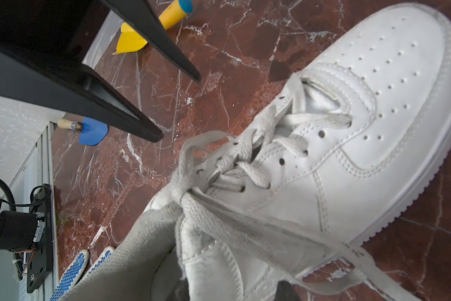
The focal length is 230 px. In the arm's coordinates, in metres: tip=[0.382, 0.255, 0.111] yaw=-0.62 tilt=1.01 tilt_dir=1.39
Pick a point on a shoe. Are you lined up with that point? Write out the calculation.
Shoe: pixel (261, 211)
Spot straight below the gripper: (266, 284)
Offset right in the picture ≈ 0.008 m (measured parallel to the ground, though from here the point appears left of the landing spot)
Offset up in the picture ≈ 0.032 m
Picture right, in the arm's axes = (cos(yaw), sin(yaw)) = (cos(-0.62), sin(-0.62)) = (0.814, -0.581)
Picture up, in the arm's axes = (-sin(yaw), cos(yaw)) = (0.581, 0.814)
Move = offset right · picture right + offset up · picture up = 0.008 · (0.814, -0.581) + 0.032 · (0.581, 0.814) = (0.025, 0.021) m
Goal = tip + move = (0.382, 0.255) + (0.025, 0.021) = (0.407, 0.276) m
Length of the move = √(0.025² + 0.021²) = 0.033 m
Lined up (within 0.02 m)? 0.033 ≥ 0.02, so no
